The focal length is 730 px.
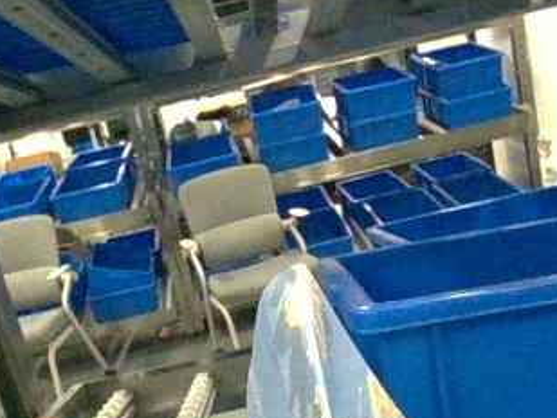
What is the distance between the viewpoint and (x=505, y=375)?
43.9 centimetres

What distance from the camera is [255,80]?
109.9 cm

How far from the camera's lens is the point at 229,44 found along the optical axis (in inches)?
43.10

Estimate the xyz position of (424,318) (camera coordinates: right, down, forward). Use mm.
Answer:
(86, 64, 425)

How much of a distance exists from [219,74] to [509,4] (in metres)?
0.438

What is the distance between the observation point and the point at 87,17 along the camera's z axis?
84.7 centimetres

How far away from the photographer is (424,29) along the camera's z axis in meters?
1.105

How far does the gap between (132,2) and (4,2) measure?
0.198 metres

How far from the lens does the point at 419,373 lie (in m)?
0.438

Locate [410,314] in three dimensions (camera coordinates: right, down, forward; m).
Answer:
(0.077, 0.062, 0.425)

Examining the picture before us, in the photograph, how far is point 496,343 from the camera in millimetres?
436

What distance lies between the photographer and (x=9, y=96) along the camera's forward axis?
101.6 cm

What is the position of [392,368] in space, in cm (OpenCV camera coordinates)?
(6.9, 9.7, 43.8)

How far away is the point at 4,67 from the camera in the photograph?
97.0cm
